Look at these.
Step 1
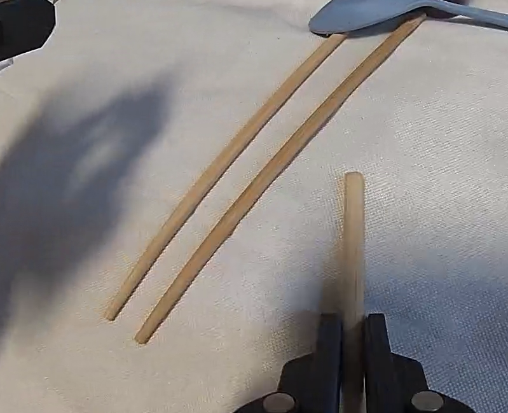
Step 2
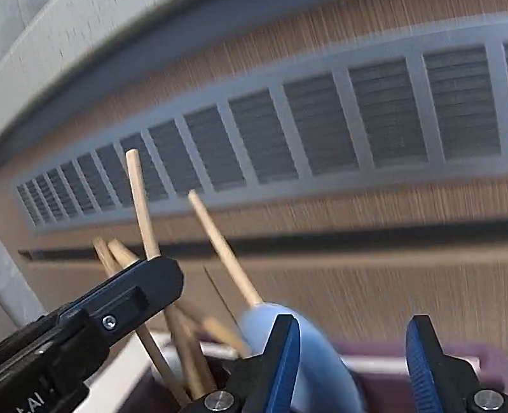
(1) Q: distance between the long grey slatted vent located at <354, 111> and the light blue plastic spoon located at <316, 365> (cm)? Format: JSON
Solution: {"answer_cm": 12.4}
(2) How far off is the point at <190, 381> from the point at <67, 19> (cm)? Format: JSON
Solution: {"answer_cm": 23.6}
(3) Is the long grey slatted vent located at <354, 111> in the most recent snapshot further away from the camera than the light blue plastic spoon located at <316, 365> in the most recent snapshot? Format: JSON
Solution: {"answer": true}
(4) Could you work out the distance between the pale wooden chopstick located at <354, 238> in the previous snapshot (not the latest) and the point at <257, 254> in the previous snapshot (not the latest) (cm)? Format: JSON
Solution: {"answer_cm": 3.6}
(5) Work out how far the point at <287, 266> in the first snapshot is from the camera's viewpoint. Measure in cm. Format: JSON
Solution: {"answer_cm": 13.9}
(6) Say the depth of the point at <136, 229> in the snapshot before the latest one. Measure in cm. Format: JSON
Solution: {"answer_cm": 16.7}
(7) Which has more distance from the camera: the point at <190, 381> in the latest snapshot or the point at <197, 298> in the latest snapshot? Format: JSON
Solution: {"answer": "point at <197, 298> in the latest snapshot"}
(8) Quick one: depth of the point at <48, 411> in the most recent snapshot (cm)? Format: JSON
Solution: {"answer_cm": 13.7}
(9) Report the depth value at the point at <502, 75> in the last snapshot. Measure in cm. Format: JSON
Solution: {"answer_cm": 14.3}
